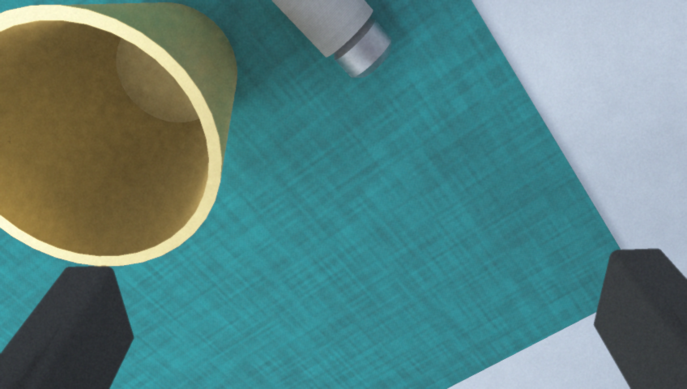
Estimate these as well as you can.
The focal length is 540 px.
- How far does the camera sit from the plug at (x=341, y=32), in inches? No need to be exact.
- roughly 7 in
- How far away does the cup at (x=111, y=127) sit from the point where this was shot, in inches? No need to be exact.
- roughly 7 in
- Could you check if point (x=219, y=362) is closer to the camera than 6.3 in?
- no
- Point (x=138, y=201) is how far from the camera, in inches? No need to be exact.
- roughly 6 in
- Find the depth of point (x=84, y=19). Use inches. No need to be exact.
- roughly 4 in
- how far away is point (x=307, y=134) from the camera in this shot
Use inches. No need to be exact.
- roughly 8 in
